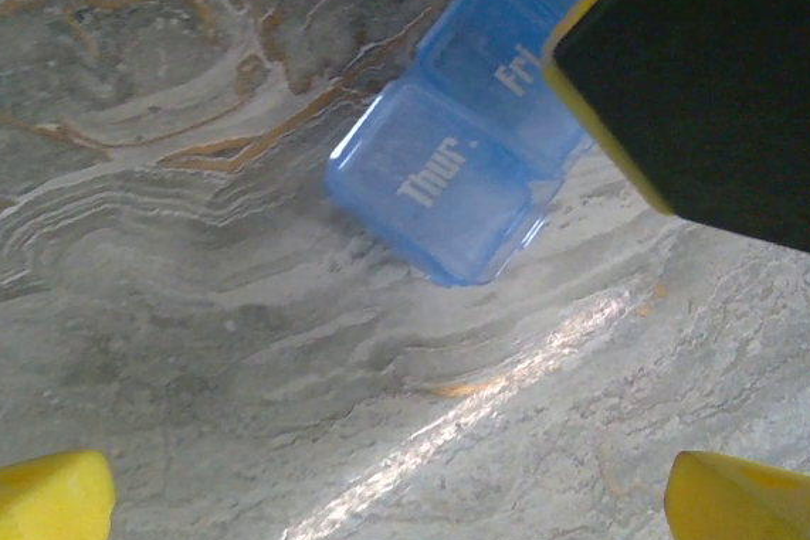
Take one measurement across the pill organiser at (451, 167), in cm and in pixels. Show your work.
Actual size ≈ 4.1 cm
Edge pixels: (432, 29), (585, 152)
Apparent size = √((585 − 432)² + (152 − 29)²) = 196 px
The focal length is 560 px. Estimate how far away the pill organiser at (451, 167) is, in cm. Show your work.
Distance = focal length × actual size ÷ apparent size = 560 × 4.1 ÷ 196 = 11.7 cm
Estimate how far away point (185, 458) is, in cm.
12.8
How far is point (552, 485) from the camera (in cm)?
15.2
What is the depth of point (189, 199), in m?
0.124
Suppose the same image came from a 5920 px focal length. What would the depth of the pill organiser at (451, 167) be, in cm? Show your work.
Distance = focal length × actual size ÷ apparent size = 5920 × 4.1 ÷ 196 = 123.8 cm
